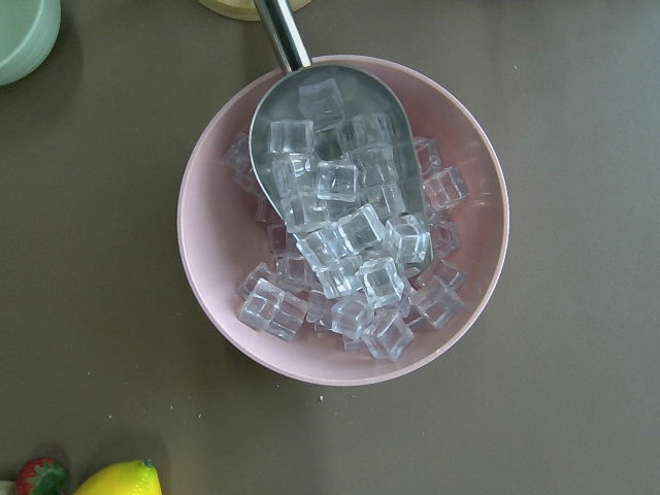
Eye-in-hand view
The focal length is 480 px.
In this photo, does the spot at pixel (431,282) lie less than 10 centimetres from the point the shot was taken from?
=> No
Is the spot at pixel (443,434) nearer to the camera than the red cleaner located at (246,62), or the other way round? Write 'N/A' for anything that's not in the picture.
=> N/A
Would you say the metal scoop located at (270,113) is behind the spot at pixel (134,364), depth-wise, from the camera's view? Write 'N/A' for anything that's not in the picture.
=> No
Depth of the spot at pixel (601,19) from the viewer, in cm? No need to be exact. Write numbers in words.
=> Thirty-eight centimetres
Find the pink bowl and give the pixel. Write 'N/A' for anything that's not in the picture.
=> (206,279)
